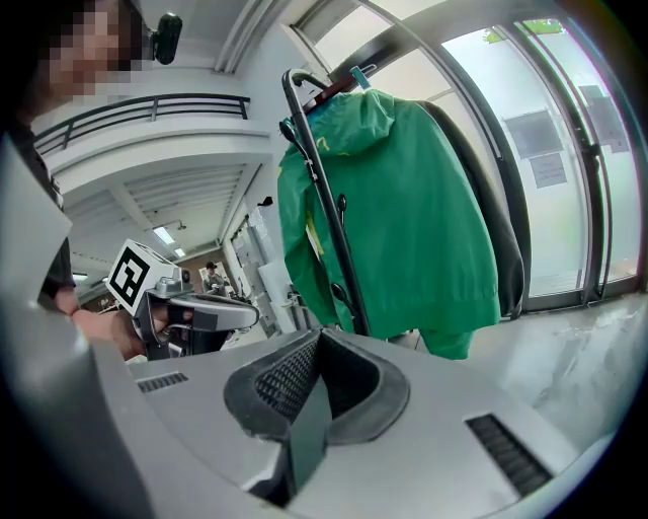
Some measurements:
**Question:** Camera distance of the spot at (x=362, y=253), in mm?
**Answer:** 371 mm

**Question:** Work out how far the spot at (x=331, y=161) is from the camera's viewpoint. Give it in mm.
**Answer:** 349 mm

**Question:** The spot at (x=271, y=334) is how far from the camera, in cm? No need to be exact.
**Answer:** 239 cm

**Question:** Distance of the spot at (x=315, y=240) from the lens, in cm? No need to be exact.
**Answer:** 41 cm

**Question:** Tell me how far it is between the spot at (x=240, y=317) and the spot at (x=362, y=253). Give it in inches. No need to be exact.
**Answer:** 12 in

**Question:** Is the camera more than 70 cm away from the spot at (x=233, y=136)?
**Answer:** yes

